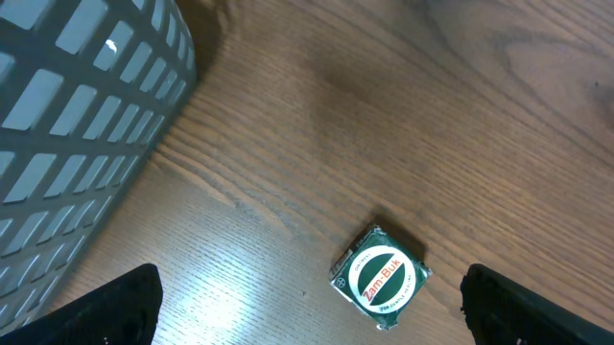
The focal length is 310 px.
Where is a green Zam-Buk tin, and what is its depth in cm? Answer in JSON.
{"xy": [378, 274], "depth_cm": 26.0}
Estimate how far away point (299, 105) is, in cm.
29.2
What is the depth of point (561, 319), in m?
0.063
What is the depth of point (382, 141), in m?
0.292
